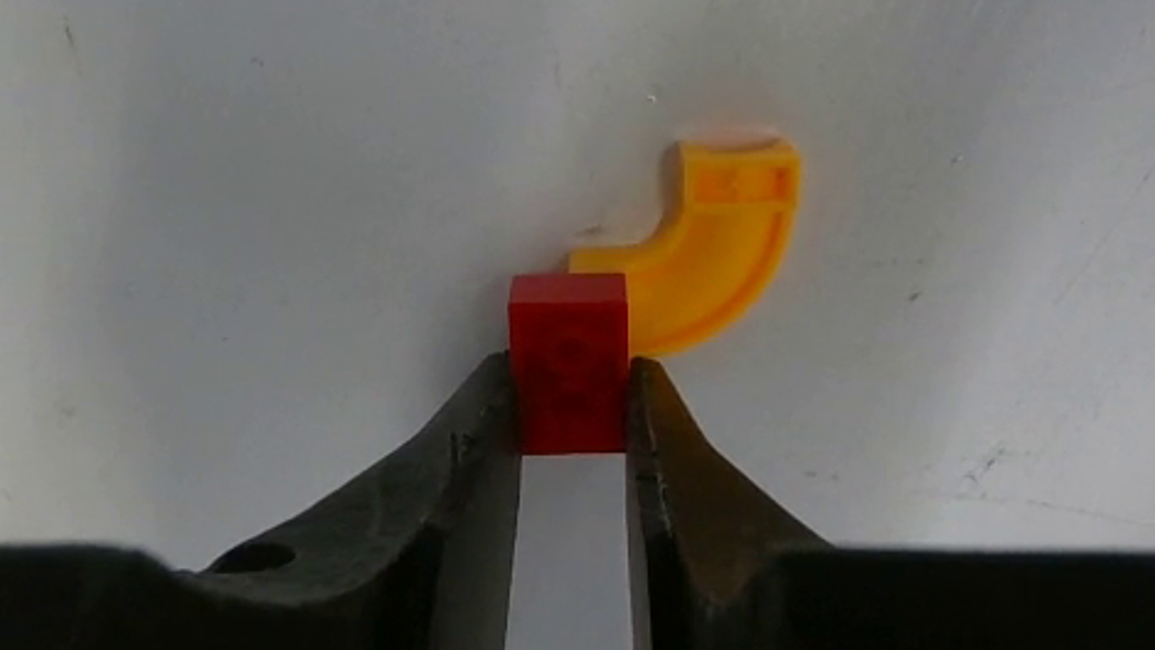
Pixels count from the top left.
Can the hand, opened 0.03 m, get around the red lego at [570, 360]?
yes
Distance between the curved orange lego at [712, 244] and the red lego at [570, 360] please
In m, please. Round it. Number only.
0.03
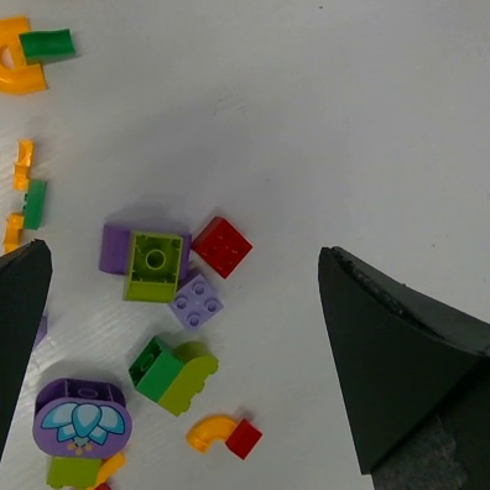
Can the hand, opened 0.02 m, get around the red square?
no
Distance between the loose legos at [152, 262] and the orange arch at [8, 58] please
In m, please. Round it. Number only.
0.16
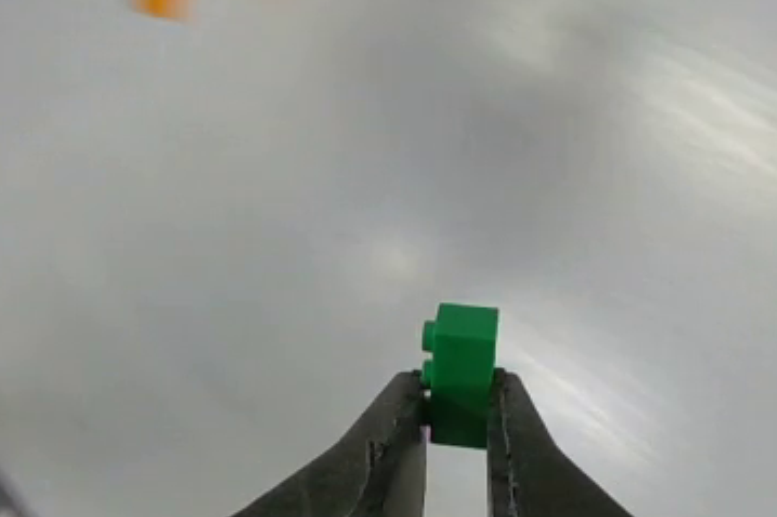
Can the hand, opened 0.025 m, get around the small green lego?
yes
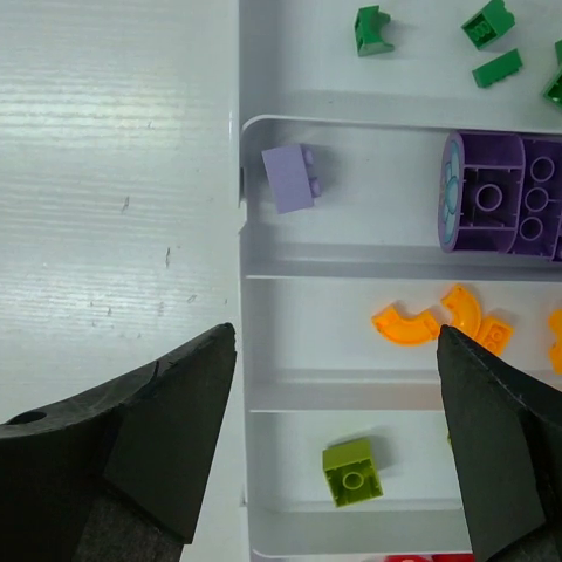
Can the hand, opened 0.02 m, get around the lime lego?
no
